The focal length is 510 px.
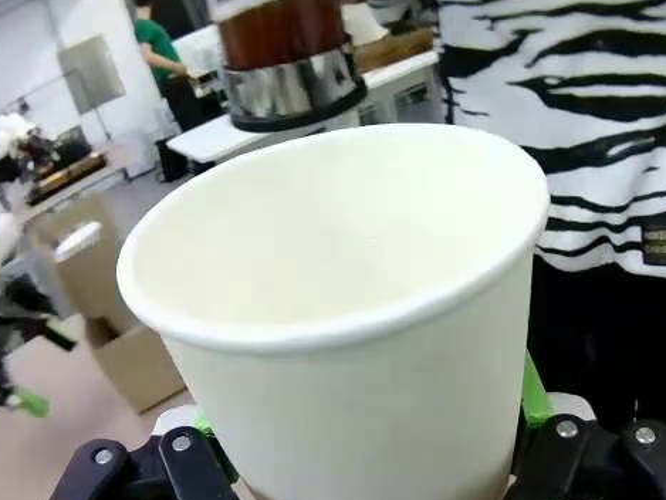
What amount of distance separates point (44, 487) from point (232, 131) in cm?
141.5

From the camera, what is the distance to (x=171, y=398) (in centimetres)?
53.9

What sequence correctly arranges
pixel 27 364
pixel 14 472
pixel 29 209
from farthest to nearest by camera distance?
pixel 29 209 → pixel 27 364 → pixel 14 472

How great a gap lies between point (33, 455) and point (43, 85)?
6196mm

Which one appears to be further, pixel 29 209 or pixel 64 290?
pixel 29 209

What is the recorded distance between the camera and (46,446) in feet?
1.709

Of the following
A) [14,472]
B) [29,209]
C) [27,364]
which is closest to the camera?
[14,472]

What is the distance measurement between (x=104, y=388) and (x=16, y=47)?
623.9 cm

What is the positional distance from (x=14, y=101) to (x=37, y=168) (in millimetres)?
4235

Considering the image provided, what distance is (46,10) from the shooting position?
16.796 feet

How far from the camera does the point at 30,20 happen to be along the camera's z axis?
5.058 metres

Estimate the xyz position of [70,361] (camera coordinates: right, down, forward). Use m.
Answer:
(-0.387, 0.168, 0.685)

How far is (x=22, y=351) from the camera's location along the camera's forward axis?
0.765 meters

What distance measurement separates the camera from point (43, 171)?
211.1 centimetres

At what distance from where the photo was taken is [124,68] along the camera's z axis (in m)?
5.842

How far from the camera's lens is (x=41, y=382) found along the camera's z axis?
2.151 ft

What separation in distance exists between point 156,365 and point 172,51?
13.353ft

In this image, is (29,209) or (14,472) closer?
(14,472)

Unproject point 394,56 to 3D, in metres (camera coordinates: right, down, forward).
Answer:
(0.235, -0.747, 1.893)

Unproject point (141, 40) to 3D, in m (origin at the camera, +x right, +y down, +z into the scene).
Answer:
(-1.621, -1.739, 3.893)

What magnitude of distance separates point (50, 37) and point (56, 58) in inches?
11.12

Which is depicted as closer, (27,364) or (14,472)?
(14,472)

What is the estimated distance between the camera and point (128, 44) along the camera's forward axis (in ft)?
18.967
